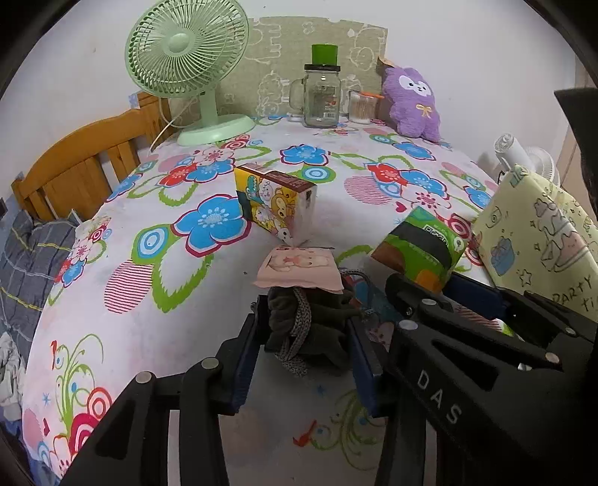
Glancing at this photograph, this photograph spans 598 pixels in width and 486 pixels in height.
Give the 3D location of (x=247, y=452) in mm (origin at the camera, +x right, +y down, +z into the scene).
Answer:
(-29, 101, 88)

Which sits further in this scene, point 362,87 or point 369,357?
point 362,87

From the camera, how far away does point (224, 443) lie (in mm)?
90

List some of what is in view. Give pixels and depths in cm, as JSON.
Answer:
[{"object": "dark drawstring pouch", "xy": [314, 330], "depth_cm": 10.3}]

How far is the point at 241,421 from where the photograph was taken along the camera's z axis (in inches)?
3.94

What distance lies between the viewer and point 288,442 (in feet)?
0.306

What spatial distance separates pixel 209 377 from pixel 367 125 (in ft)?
1.813

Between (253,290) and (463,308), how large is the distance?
0.147 meters

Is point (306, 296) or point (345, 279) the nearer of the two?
point (306, 296)

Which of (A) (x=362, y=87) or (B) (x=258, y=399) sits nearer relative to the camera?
(B) (x=258, y=399)

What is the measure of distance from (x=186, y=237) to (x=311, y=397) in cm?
17.0

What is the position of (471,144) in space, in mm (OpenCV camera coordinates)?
(587, -405, 555)

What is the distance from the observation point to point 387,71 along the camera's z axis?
0.391 metres

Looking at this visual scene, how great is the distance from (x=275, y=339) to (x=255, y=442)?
6.2cm

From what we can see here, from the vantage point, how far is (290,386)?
0.115 meters

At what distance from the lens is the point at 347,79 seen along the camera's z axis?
0.437m

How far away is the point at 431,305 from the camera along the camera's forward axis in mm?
86

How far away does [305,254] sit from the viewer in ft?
0.417
